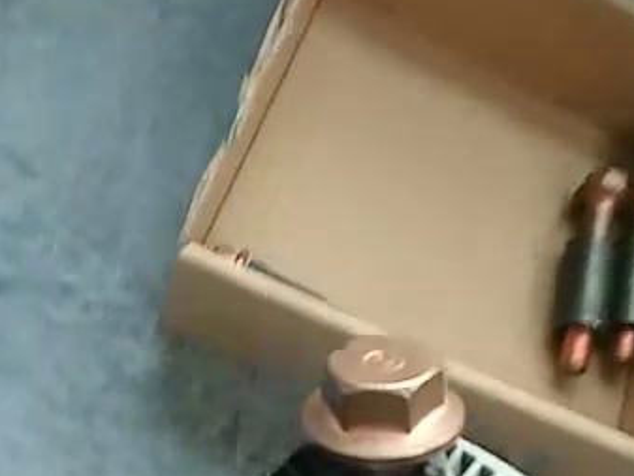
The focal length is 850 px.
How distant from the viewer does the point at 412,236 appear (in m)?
0.28

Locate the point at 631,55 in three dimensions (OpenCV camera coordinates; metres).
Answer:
(0.108, -0.063, 0.290)

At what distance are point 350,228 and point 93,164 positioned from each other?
0.08m

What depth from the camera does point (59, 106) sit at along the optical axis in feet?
0.89

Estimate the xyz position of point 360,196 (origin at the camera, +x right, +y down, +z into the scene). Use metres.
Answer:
(0.014, -0.014, 0.280)

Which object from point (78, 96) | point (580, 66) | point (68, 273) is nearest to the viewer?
point (68, 273)

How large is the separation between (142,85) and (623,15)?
0.16 m

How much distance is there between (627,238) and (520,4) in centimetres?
8.8

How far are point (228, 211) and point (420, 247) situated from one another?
0.06 meters

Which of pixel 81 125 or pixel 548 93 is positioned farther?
pixel 548 93

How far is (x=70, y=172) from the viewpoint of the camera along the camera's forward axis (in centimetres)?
26.1

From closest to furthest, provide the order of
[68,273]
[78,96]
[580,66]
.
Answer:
1. [68,273]
2. [78,96]
3. [580,66]

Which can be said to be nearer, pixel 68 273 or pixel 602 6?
pixel 68 273

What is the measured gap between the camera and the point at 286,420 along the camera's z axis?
0.792ft

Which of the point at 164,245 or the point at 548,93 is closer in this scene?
the point at 164,245

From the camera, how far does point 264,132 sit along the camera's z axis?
281 millimetres

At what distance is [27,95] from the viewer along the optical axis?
10.59 inches

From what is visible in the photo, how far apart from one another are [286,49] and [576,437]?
0.14m

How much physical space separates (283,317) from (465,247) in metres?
0.10

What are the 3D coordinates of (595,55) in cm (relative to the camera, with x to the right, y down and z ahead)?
(9.7, -6.4, 29.6)

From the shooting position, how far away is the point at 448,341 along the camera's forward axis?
0.26 m

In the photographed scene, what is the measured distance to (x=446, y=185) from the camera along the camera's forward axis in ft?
0.95

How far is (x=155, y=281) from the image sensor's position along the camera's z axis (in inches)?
9.91
